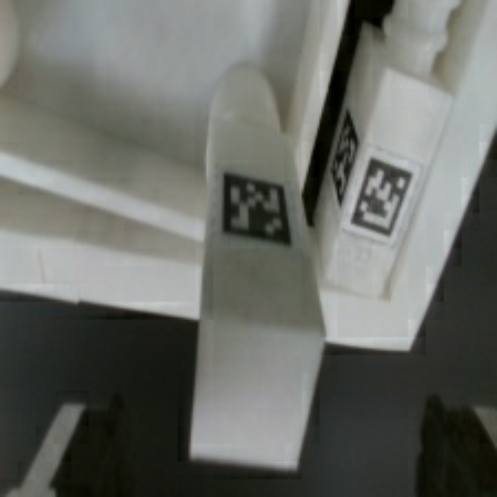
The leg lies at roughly 9.8 cm from the camera.
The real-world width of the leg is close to 3.1 cm.
